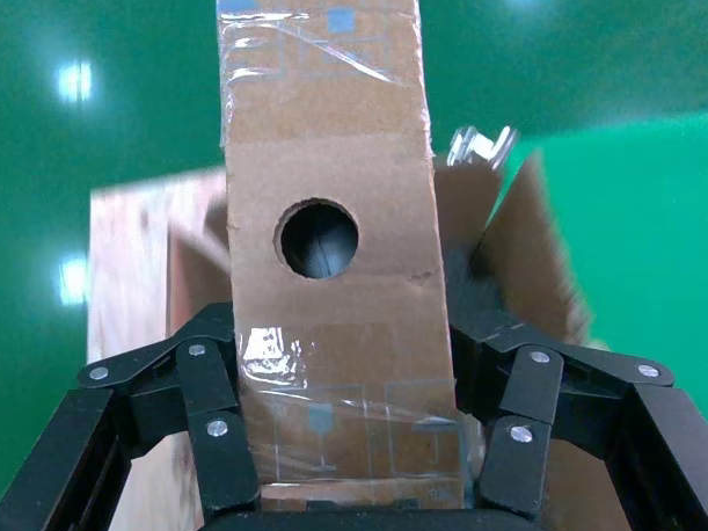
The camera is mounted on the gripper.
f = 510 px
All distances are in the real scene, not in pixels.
1. The spot at pixel (455, 126) from the spot at pixel (44, 257), distance? A rough figure will do. Tell me briefly.
Looks like 20 inches.
2. distance camera the spot at pixel (7, 449)
A rough figure will do. Tell me briefly.
Somewhere near 21 inches.
3. Can you estimate how far the spot at pixel (7, 449) is from the spot at pixel (160, 100)? A rough figure will do. Tell me briefly.
Estimated: 18 inches.
4. I'd like the distance from the camera to the spot at pixel (15, 259). A rough figure will do. Tell me briefly.
The depth is 23 inches.
5. At what distance from the camera does the spot at pixel (455, 126) appear? A rough figure will do. Tell me briefly.
Somewhere near 23 inches.
6. Q: distance between the spot at pixel (15, 89) and the spot at pixel (55, 224)? A rough figure will do. Tell me briefly.
8 inches
7. Estimate how far from the lens the spot at pixel (15, 89) is. A rough figure will do. Tell me briefly.
24 inches or so.
